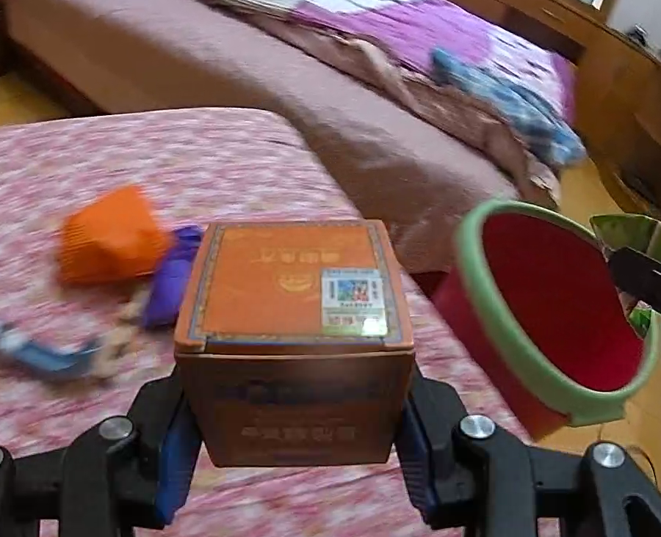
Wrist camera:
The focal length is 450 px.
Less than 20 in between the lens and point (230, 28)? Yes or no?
no
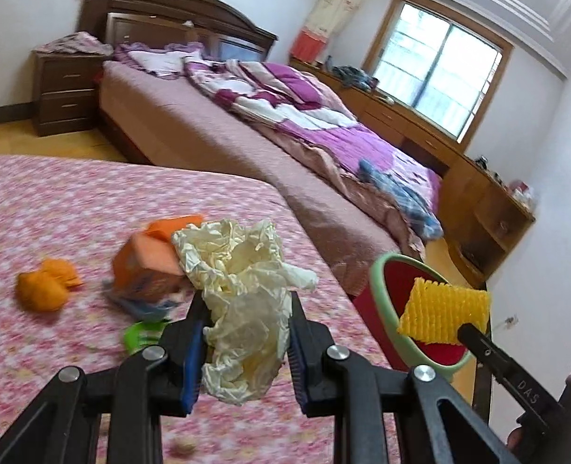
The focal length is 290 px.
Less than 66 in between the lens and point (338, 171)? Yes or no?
yes
